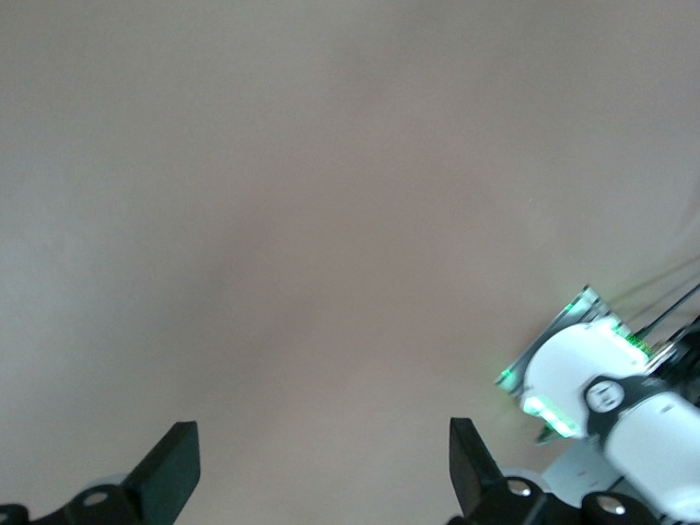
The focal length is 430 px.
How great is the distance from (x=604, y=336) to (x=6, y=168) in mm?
737

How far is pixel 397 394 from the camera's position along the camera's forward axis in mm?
580

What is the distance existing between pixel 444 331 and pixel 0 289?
1.575 feet

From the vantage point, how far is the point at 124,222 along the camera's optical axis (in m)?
0.39

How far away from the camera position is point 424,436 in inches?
24.84

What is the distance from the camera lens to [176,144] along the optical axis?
0.38 m

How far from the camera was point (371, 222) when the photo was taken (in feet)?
1.53

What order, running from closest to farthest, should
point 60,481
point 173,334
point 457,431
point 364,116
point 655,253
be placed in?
point 457,431
point 364,116
point 173,334
point 60,481
point 655,253

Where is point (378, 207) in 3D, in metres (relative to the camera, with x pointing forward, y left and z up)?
(0.461, -0.028, 0.065)

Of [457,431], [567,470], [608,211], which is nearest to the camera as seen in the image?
[457,431]

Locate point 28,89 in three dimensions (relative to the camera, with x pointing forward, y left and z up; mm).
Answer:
(331, 255, 140)

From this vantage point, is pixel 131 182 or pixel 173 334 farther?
pixel 173 334

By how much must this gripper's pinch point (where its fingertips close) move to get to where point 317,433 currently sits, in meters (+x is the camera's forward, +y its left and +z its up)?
(0.401, 0.037, -0.160)

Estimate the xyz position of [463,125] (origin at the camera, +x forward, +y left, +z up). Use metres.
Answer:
(0.451, -0.117, 0.152)

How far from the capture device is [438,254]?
50.8 centimetres

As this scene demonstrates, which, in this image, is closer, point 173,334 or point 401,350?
point 173,334

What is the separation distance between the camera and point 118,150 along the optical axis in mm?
366

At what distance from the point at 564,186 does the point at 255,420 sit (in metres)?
0.48

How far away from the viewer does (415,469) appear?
65.5 cm

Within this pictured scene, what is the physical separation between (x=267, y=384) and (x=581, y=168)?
467mm

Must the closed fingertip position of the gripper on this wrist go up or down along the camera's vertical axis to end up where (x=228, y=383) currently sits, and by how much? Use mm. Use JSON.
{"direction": "down", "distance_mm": 73}

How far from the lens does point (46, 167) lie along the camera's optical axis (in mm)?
356

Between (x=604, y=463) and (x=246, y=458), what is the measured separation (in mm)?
575

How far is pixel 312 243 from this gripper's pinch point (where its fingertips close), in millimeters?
305

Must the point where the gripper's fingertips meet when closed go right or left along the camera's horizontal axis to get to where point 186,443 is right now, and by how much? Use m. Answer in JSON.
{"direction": "left", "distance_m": 0.045}

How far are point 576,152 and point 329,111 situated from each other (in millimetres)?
312

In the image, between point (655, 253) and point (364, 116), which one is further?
point (655, 253)
